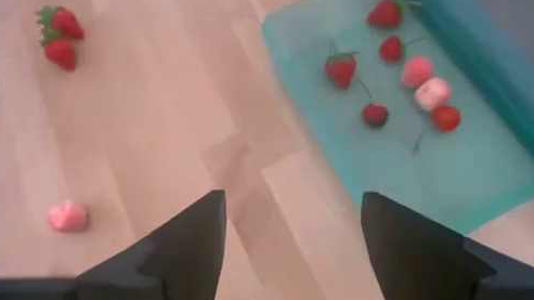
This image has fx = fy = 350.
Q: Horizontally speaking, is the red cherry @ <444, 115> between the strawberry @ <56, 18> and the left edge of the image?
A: no
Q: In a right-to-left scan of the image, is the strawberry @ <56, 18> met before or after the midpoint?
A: after
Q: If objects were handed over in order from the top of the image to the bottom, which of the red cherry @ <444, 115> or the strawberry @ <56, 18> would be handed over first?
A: the strawberry
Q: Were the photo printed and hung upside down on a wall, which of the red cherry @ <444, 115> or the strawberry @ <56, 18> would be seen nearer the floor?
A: the strawberry
